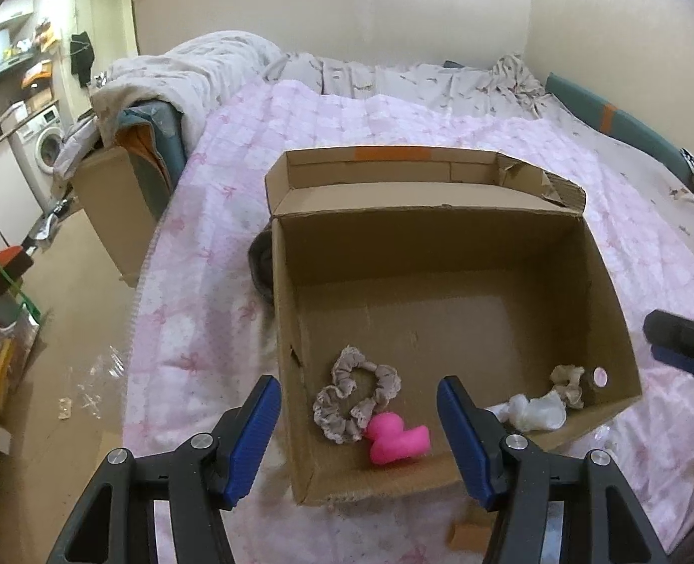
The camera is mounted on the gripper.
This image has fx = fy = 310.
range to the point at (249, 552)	15.8 centimeters
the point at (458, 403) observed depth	9.2 centimeters
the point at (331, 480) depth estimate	18.1 centimeters
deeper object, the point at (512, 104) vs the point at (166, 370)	The point at (512, 104)
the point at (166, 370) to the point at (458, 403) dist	27.9 centimeters
